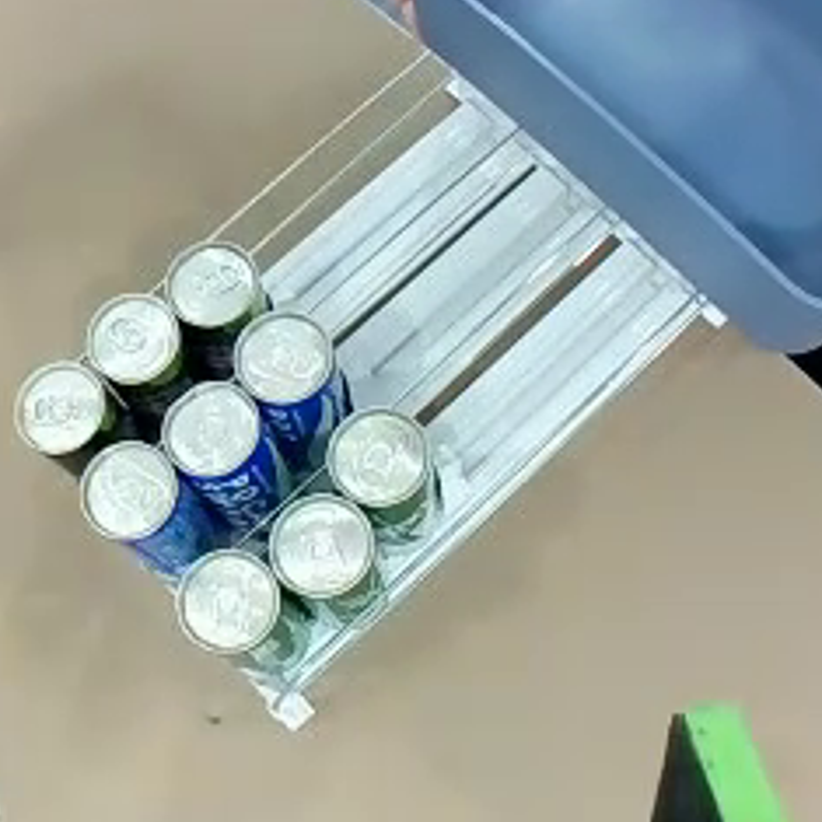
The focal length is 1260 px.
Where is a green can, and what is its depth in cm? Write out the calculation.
Pixel: (379, 456)
Edge pixels: (330, 475), (435, 475)
Span in the image = 435 - 330 = 105 px
True span ~ 5.2 cm
Depth = focal length * true span / span in the image = 1260 * 5.2 / 105 = 62.4 cm
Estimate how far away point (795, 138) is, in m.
0.58
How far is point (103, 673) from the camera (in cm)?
75.3
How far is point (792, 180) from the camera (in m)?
0.58
